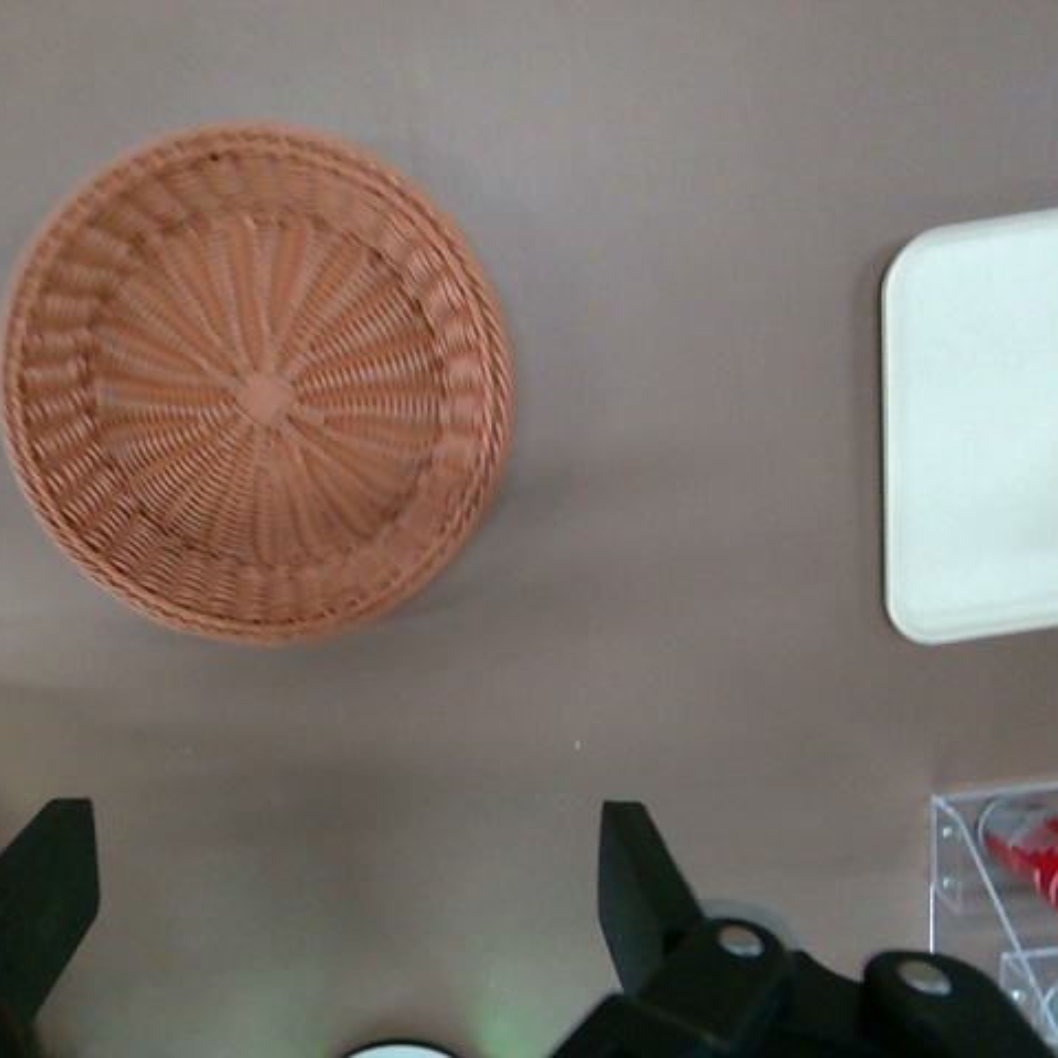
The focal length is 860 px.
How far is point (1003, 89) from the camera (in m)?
0.495
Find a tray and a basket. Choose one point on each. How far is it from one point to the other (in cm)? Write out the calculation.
Tray: pixel (1008, 441), depth ≈ 54.5 cm
Basket: pixel (258, 380), depth ≈ 52.6 cm
Gap in the image plane ≈ 47.8 cm
Depth gap = 54.5 − 52.6 = 1.9 cm
Distance = √(gap in the image plane² + depth gap²) = √(47.8² + 1.9²) = 47.8 cm
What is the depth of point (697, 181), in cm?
50.8
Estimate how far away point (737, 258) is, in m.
0.520
